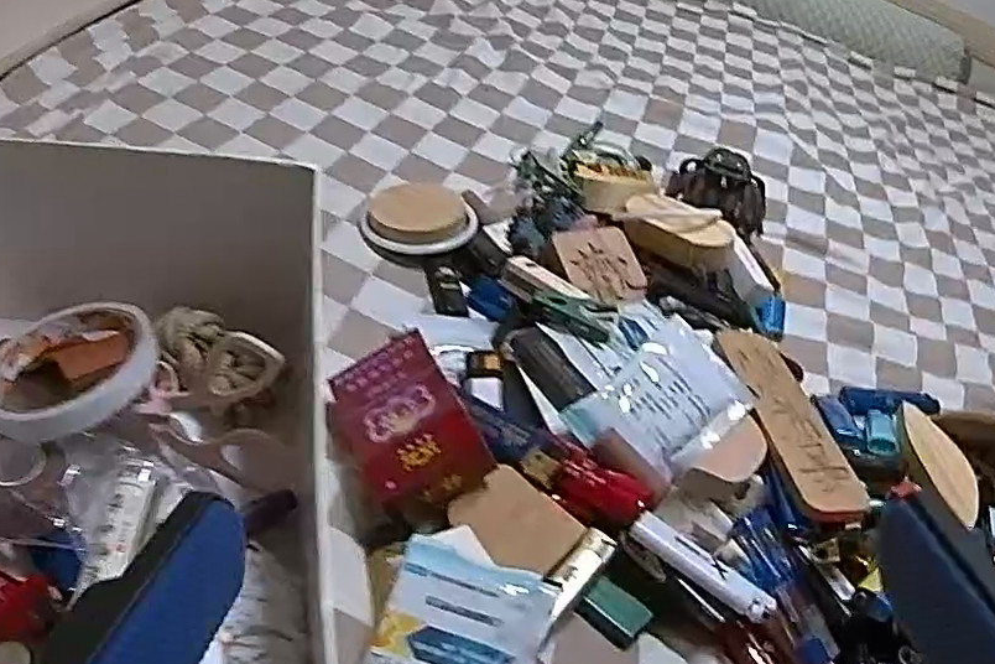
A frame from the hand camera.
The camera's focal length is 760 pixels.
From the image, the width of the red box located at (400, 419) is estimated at 59mm.
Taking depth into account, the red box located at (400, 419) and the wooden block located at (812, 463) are 217mm apart.
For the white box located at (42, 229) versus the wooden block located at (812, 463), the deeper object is the wooden block.
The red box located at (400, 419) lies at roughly 351mm from the camera.
